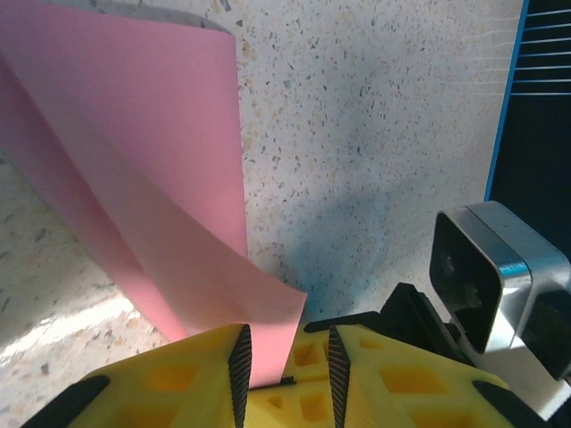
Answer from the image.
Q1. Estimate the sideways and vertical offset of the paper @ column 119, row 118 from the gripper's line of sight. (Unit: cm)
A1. left: 4.9, up: 5.2

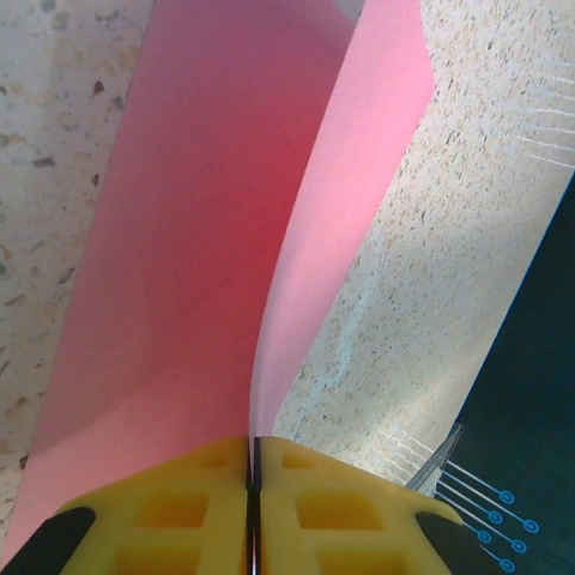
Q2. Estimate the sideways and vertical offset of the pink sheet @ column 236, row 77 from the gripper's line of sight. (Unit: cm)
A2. left: 0.4, up: 6.8

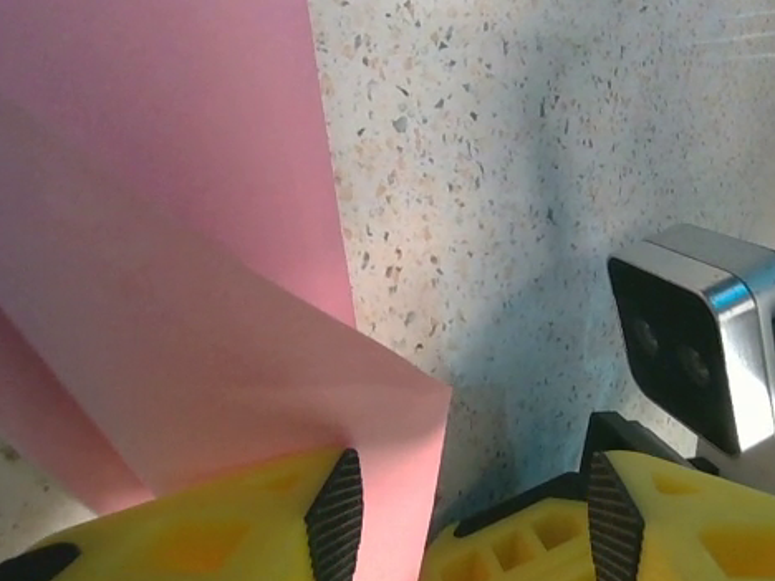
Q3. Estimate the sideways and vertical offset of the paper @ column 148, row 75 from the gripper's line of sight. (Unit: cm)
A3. left: 4.5, up: 5.4

